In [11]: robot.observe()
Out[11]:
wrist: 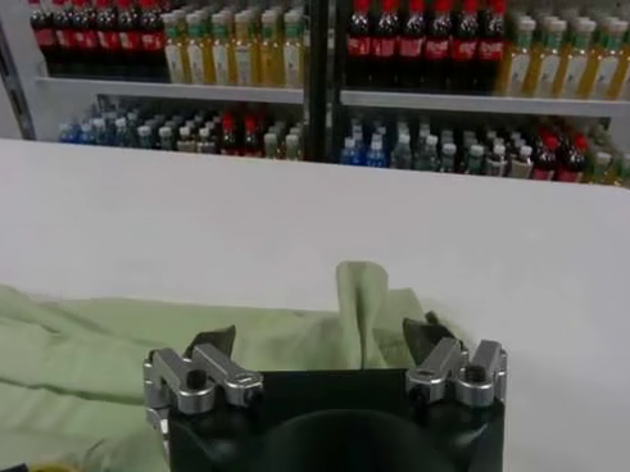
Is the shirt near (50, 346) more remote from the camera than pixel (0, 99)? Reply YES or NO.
NO

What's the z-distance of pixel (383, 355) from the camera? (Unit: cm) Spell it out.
twenty-nine centimetres

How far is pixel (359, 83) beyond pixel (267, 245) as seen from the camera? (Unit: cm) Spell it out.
eighty centimetres

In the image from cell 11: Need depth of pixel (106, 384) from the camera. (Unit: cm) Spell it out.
twenty-eight centimetres

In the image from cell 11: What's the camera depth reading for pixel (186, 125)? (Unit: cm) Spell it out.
one hundred forty-eight centimetres

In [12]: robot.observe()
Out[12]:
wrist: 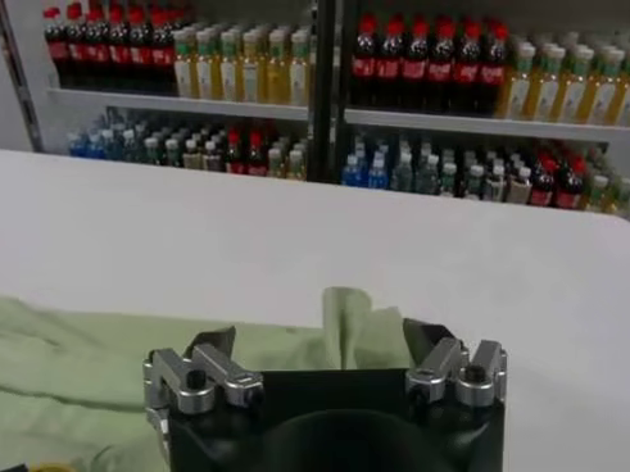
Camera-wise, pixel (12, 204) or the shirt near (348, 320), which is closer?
the shirt near (348, 320)

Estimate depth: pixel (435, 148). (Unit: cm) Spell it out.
one hundred forty-four centimetres

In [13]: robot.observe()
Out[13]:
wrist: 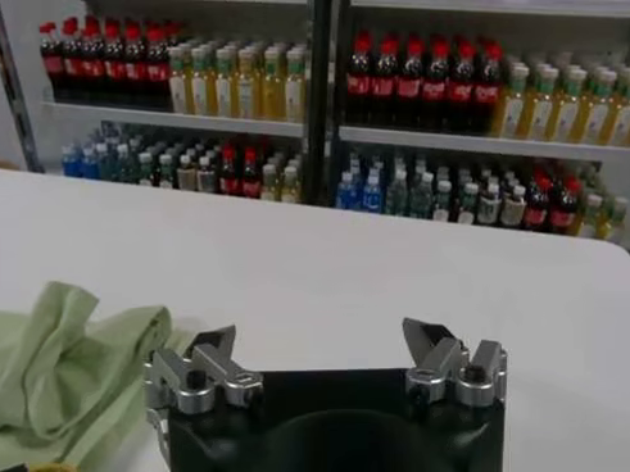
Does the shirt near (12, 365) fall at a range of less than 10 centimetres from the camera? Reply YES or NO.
NO

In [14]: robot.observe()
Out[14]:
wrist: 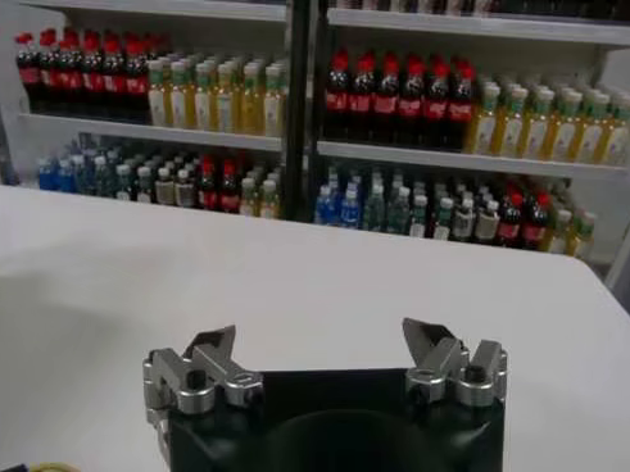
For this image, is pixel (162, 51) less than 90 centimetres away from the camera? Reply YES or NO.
NO

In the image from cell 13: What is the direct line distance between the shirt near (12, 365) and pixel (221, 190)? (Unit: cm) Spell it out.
one hundred eighteen centimetres

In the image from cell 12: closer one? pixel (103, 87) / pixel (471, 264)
pixel (471, 264)

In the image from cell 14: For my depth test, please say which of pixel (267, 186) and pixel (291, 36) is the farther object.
pixel (267, 186)

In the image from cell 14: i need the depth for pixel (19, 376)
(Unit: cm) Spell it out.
thirty-four centimetres

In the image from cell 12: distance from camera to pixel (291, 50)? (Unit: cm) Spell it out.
one hundred twenty-six centimetres

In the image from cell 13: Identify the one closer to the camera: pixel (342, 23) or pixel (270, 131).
pixel (342, 23)

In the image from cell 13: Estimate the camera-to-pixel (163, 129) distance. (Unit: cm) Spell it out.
one hundred sixty-one centimetres

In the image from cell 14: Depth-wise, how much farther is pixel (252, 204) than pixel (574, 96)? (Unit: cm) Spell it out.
twenty-five centimetres

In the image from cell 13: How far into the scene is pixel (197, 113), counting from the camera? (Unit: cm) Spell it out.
one hundred thirty-three centimetres

